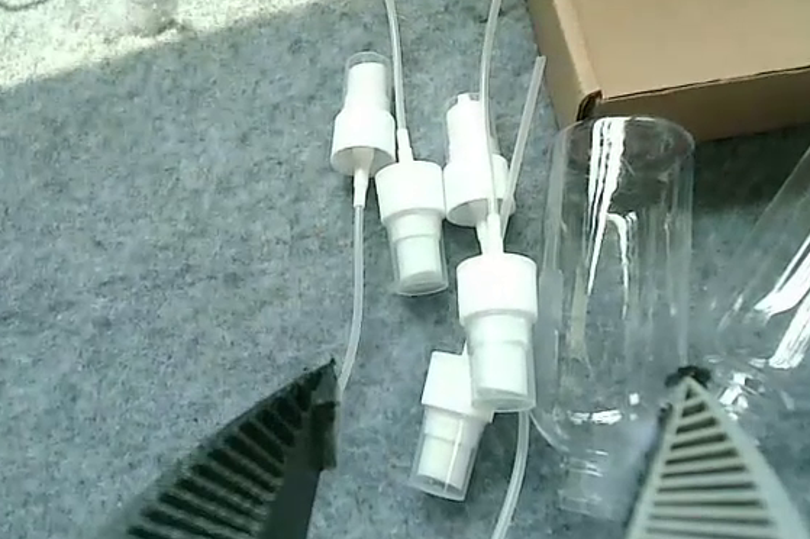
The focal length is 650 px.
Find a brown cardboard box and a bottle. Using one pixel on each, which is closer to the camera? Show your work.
Brown cardboard box: pixel (693, 32), depth ~ 22.8 cm
Bottle: pixel (612, 326), depth ~ 20.5 cm
Compare the depths: 20.5 < 22.8
Answer: bottle
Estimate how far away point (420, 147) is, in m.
0.237
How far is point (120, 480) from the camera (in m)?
0.223
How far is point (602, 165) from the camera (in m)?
0.199
